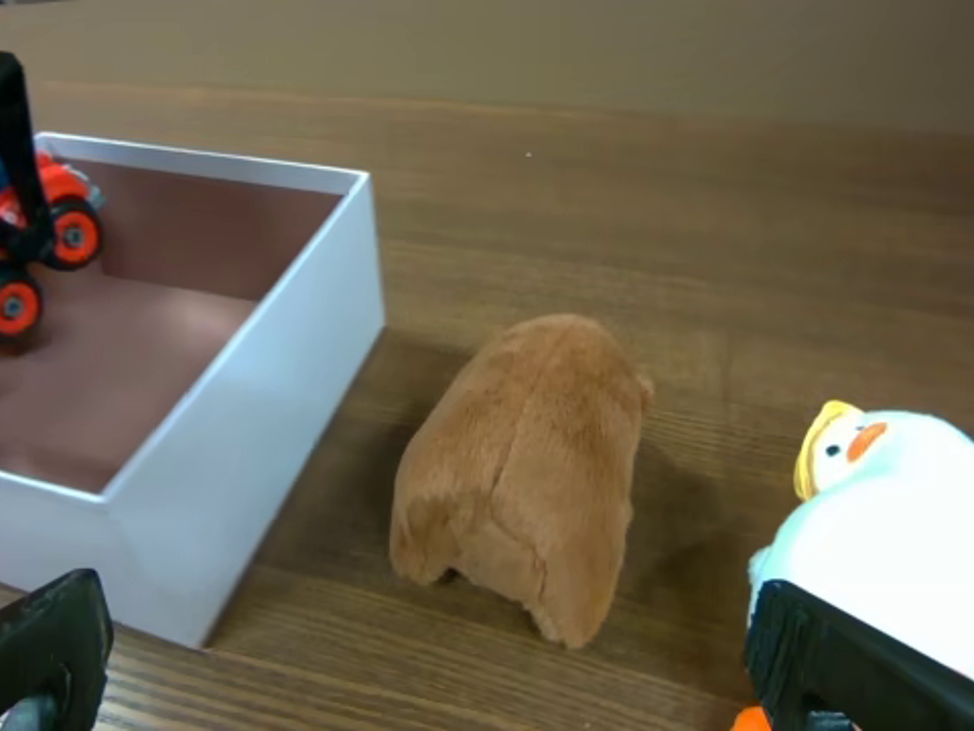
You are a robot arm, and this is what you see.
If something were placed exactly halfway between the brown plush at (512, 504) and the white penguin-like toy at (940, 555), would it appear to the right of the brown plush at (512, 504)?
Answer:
Yes.
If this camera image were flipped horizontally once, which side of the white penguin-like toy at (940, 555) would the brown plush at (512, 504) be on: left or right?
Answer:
Right.
